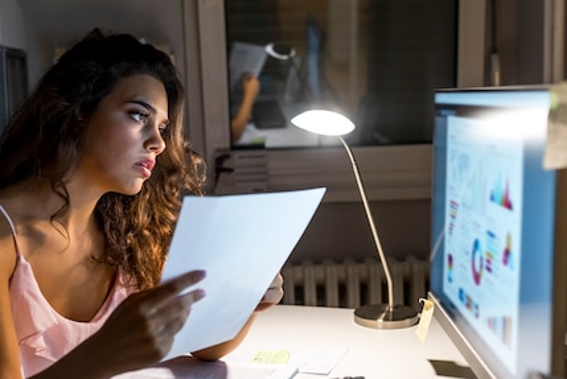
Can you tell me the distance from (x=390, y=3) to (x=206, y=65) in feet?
2.08

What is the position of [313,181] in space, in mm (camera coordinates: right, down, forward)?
(100, -26, 2651)

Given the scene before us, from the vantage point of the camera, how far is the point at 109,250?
1519 mm

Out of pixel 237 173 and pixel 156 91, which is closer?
pixel 156 91

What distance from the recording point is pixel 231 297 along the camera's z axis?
3.74 ft

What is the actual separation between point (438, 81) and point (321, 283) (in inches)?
30.7

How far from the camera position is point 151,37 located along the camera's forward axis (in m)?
2.58

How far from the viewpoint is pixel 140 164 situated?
136cm

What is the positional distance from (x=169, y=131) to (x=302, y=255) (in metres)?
1.22

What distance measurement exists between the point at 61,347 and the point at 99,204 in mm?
331

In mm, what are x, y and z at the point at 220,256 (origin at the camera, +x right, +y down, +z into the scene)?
(-82, 87, 1040)

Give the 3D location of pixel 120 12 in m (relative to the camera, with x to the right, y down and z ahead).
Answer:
(-0.52, -0.57, 2.57)

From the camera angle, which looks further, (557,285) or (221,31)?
(221,31)

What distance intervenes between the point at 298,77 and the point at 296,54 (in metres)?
0.07

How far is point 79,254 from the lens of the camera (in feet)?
4.80

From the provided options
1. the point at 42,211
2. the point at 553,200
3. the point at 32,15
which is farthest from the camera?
the point at 32,15

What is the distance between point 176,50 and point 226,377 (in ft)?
4.93

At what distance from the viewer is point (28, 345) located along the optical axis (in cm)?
129

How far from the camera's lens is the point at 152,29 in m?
2.58

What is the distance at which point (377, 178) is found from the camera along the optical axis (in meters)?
2.66

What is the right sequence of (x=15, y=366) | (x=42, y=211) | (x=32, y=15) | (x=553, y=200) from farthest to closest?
1. (x=32, y=15)
2. (x=42, y=211)
3. (x=15, y=366)
4. (x=553, y=200)

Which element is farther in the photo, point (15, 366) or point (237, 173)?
point (237, 173)

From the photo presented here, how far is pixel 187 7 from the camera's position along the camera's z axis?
258cm
